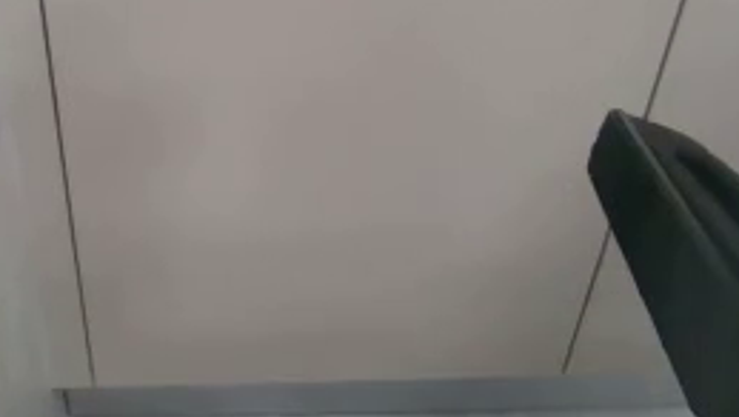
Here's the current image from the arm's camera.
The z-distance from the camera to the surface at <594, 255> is 765 millimeters.
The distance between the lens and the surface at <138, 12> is 551 millimeters.
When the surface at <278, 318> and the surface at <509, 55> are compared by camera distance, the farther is the surface at <278, 318>.
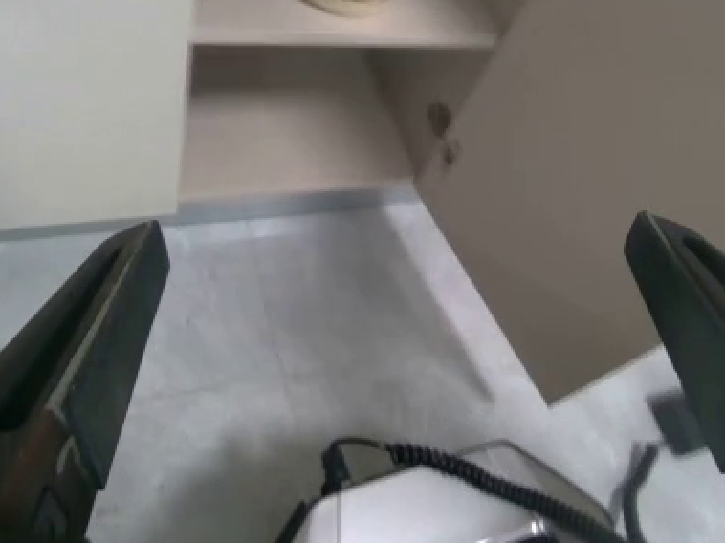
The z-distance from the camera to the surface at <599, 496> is 970 millimeters.
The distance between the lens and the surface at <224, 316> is 931 millimeters.
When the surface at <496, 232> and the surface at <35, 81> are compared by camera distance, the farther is the surface at <496, 232>.
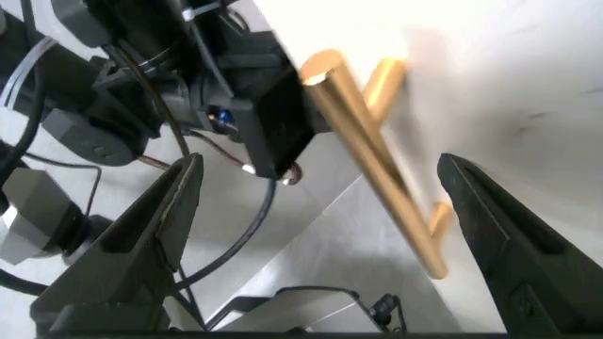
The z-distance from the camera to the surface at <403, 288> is 714 millimeters.
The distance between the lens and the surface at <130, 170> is 612 millimeters.
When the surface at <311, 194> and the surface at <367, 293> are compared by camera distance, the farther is the surface at <311, 194>.
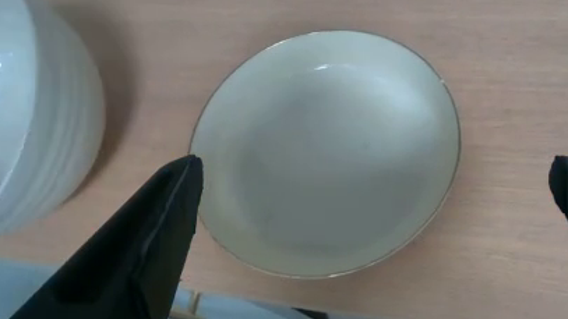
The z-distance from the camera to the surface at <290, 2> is 353 millimeters.
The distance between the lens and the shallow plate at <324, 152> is 279 millimeters.
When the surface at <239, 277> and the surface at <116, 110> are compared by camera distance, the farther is the surface at <116, 110>.
